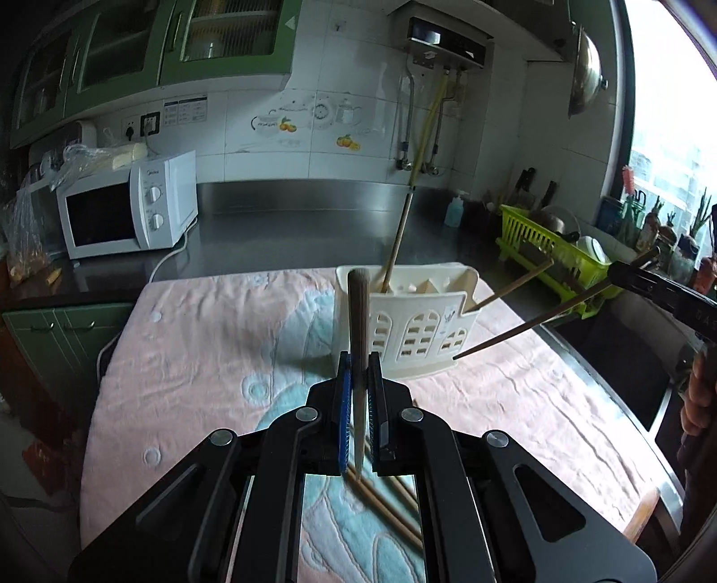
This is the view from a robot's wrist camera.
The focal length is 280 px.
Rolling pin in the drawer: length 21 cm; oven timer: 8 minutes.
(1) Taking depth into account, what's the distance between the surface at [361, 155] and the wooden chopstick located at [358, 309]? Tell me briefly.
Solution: 1074 millimetres or so.
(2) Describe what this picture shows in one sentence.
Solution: A black gripper holds a wooden chopstick upright in front of a white slotted holder on a pink and blue cloth in a kitchen.
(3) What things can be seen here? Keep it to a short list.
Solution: Gripper, chopsticks, white slotted holder, microwave, green cabinets, water heater, green dish rack, cloth
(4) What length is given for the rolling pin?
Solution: 21 cm
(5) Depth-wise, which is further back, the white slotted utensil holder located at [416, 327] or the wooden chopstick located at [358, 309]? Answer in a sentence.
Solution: It would be the white slotted utensil holder.
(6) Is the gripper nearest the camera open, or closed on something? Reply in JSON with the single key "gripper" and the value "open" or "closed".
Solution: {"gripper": "closed"}
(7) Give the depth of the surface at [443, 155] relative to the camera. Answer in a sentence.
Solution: The depth is 1098 millimetres.
